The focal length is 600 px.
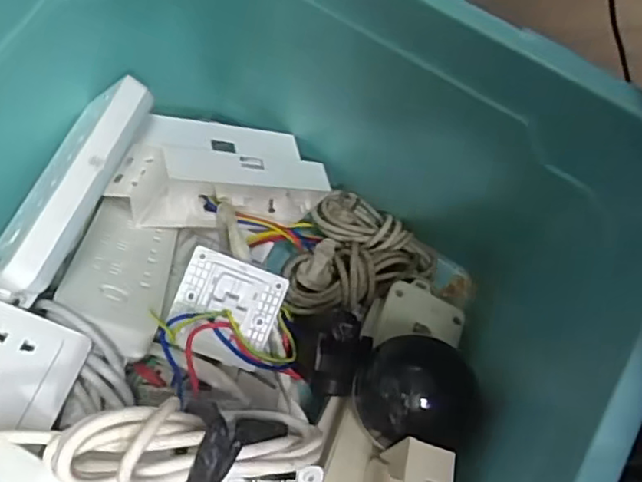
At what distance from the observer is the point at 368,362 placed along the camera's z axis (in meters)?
0.485

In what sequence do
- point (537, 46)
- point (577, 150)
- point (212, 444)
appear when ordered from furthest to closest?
point (577, 150) → point (537, 46) → point (212, 444)

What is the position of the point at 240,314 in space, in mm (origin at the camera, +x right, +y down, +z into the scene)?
(-64, 58, 479)

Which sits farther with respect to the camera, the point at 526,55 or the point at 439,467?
the point at 439,467

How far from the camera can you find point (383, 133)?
0.557 m

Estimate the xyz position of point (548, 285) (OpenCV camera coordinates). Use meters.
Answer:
(0.180, 0.035, 0.477)

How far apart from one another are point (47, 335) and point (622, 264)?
0.377 meters

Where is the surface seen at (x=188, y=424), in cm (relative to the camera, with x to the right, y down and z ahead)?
(-7.3, 10.0, 33.2)

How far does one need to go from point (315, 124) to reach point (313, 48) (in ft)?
0.335

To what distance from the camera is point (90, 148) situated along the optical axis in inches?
16.65

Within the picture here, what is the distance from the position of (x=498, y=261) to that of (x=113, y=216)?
1.145 feet

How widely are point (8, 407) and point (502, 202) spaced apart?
1.246 ft

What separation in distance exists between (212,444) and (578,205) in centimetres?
28.9

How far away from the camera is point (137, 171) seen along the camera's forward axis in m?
0.533

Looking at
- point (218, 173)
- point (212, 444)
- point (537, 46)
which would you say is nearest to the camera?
point (212, 444)

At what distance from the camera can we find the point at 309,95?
0.566 metres

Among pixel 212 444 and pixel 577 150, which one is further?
pixel 577 150

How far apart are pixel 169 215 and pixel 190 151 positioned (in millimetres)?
83

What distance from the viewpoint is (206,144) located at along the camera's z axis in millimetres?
539

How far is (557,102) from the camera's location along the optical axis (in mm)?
372

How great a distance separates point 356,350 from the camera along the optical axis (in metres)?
0.490

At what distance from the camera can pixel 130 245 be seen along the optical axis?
0.524m

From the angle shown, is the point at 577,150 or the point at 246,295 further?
the point at 246,295
